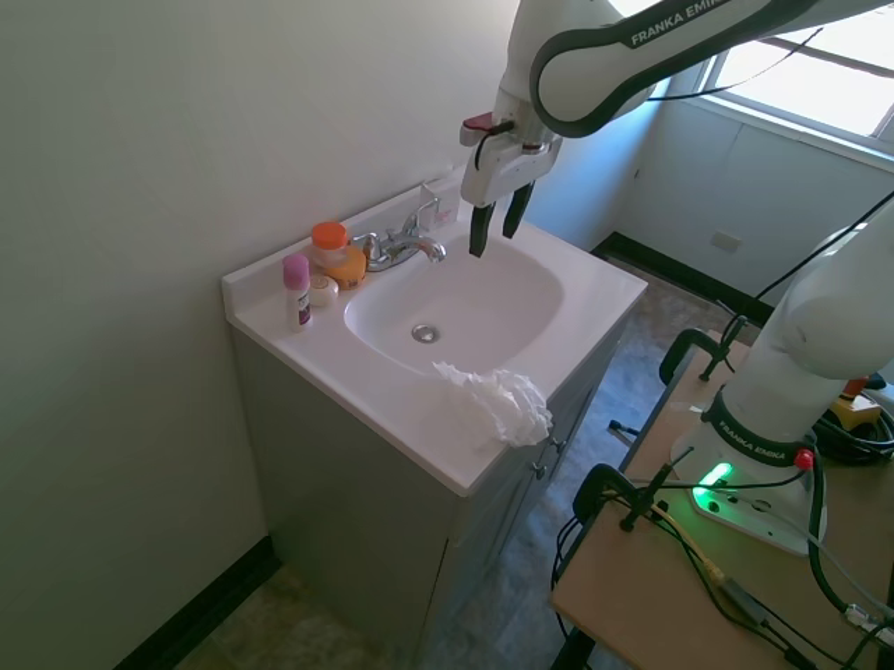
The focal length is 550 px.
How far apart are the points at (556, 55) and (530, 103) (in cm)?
12.5
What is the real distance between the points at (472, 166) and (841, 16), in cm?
37.5
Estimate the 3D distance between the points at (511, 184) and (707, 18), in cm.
30.4
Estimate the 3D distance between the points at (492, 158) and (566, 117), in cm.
12.4
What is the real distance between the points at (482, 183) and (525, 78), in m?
0.128
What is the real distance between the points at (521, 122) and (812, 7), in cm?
30.2
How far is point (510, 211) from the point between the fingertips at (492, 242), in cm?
5.5
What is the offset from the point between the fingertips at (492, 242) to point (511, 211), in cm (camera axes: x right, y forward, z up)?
3.0, 0.4, 4.7
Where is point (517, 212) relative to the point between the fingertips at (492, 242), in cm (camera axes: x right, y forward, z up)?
3.8, -0.1, 4.4
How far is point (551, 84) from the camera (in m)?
0.548
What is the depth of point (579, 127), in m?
0.562
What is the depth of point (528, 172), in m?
0.761
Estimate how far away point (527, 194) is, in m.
0.815
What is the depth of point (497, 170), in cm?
68.4
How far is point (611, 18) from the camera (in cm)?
59.7
